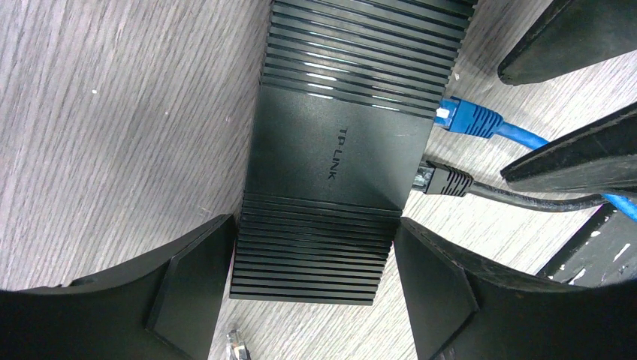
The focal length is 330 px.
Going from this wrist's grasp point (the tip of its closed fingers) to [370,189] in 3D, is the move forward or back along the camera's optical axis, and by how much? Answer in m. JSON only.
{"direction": "back", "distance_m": 0.024}

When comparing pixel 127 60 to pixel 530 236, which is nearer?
pixel 127 60

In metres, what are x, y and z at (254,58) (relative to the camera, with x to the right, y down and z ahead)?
(-0.025, -0.047, 0.125)

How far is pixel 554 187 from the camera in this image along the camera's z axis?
11.0 cm

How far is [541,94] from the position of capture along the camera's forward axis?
151 millimetres

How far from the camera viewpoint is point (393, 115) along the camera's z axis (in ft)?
0.379

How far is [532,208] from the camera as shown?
0.161m

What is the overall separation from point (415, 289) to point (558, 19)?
102 millimetres

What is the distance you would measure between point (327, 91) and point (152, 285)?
0.077 metres

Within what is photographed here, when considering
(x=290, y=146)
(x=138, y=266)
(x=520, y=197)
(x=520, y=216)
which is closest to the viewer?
(x=138, y=266)

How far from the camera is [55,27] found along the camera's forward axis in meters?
0.111

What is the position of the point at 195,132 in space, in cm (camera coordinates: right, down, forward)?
(-5.0, -2.0, 13.3)

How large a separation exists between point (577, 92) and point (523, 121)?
0.093 feet

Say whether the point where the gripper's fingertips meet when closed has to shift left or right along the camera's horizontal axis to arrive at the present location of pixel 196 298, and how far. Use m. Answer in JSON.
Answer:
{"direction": "left", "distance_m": 0.036}

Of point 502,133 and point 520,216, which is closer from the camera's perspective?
point 502,133

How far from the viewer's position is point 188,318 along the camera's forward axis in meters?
0.098

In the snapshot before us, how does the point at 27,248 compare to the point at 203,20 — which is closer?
the point at 203,20

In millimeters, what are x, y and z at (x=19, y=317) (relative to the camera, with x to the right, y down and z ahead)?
(-43, 20, 46)

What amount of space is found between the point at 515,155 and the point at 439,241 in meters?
0.089

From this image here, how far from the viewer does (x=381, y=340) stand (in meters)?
0.202

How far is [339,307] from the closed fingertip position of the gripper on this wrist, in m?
0.067

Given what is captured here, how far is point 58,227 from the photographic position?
0.139 meters

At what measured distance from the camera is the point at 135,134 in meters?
0.129

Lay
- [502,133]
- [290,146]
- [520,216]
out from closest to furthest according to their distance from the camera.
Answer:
[290,146] < [502,133] < [520,216]

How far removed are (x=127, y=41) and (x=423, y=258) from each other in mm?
129

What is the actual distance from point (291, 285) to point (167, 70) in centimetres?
9.8

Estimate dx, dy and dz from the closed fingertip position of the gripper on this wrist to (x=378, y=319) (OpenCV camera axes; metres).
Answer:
(0.039, 0.066, 0.045)
